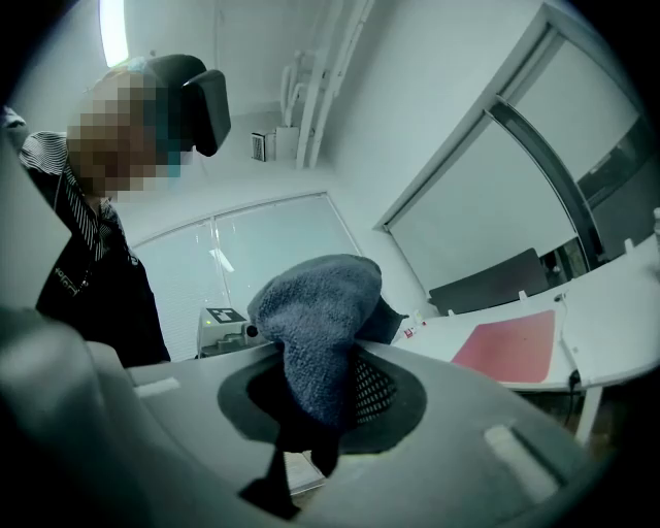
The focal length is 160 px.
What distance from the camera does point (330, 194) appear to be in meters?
1.557

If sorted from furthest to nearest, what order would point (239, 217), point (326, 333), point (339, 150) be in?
point (339, 150), point (239, 217), point (326, 333)

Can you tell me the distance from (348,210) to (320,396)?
5.214ft

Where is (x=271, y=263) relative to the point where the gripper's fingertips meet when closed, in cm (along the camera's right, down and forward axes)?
(-44.0, -5.0, 104.9)

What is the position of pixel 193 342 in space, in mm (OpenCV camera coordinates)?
(-939, 550, 799)

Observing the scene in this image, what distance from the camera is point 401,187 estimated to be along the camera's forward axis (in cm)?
105.0

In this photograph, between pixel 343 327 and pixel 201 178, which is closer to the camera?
pixel 343 327

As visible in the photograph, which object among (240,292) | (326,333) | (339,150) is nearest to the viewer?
(326,333)

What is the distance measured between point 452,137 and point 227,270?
5.688 ft

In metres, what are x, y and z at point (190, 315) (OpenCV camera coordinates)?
(-0.992, 0.370, 0.859)

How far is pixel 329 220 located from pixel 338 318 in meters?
1.424

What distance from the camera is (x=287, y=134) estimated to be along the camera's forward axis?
137.2cm

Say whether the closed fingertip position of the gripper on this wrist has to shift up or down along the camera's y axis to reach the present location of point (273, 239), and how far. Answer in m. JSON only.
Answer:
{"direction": "up", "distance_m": 0.244}

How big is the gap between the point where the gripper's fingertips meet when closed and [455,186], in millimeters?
1225

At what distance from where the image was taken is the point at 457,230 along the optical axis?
0.898 m

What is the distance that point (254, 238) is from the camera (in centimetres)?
119.3

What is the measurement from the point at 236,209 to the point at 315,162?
3.325 ft

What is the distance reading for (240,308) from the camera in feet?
3.211

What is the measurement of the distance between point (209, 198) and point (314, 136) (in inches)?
47.39

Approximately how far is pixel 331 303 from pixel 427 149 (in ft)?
3.838

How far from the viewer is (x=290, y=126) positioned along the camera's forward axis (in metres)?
1.312

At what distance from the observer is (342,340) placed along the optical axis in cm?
8.2

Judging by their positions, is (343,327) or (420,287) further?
(420,287)

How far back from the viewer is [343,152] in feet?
4.820

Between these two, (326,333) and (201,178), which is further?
(201,178)

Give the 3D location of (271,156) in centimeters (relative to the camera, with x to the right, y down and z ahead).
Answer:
(-68.1, -125.2, 155.7)

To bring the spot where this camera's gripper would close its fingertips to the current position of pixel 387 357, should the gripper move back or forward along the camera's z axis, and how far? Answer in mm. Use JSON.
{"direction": "back", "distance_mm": 36}
